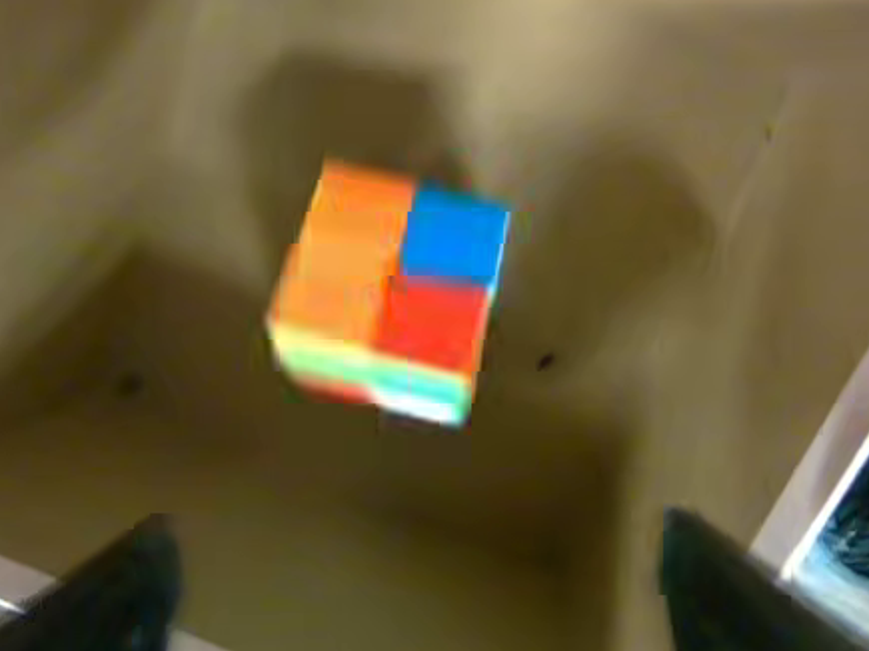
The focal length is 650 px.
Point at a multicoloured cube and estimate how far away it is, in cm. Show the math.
Pixel: (392, 268)
Edge pixels: (359, 400), (416, 181)
Apparent size = √((416 - 359)² + (400 - 181)²) = 226 px
Physical size ≈ 6.2 cm
Depth = focal length × physical size / apparent size = 650 × 6.2 / 226 = 17.8 cm
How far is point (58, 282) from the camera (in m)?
0.186
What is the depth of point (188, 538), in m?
0.180
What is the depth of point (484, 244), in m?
0.169
